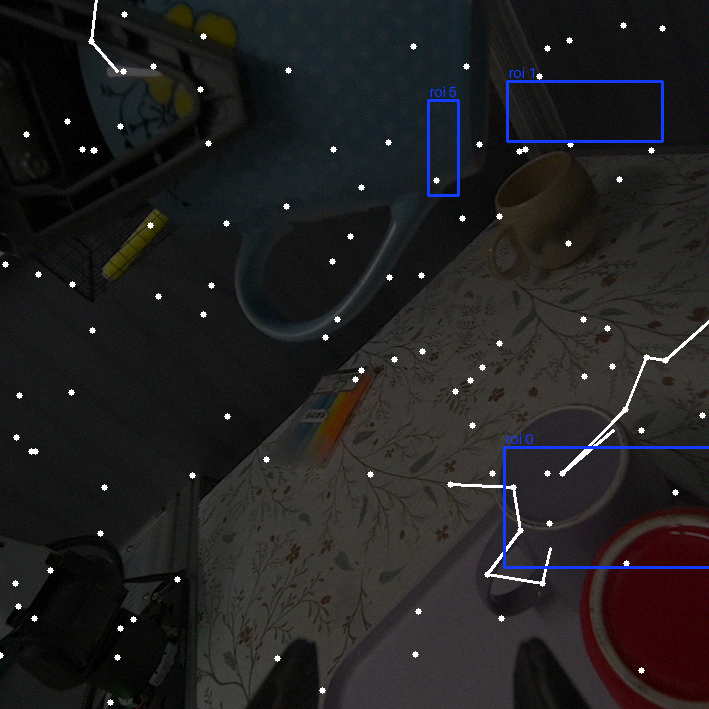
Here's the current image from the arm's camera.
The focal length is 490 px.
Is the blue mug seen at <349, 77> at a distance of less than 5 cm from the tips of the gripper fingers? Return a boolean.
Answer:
False
